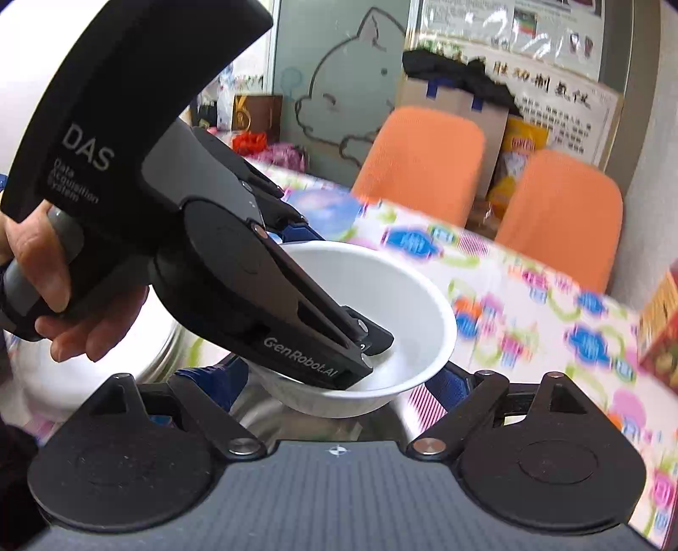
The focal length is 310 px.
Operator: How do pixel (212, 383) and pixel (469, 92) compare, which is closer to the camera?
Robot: Pixel (212, 383)
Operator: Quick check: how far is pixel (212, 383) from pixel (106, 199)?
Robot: Approx. 6.7 centimetres
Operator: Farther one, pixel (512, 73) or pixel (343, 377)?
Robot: Pixel (512, 73)
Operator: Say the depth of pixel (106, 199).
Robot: Approx. 6.6 centimetres
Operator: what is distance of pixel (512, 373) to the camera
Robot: Approx. 26.6 centimetres
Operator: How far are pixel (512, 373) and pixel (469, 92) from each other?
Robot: Approx. 105.8 centimetres
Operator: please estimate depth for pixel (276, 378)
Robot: Approx. 10.5 centimetres
